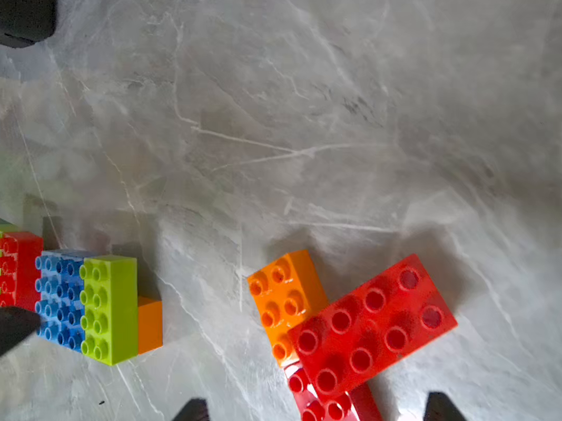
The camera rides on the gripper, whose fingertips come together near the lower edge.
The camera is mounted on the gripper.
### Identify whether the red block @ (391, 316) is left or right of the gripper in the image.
right

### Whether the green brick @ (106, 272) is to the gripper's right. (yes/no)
No.

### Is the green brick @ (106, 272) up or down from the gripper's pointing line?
down

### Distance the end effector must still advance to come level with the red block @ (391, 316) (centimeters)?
5.3

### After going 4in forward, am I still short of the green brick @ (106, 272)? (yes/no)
Yes.

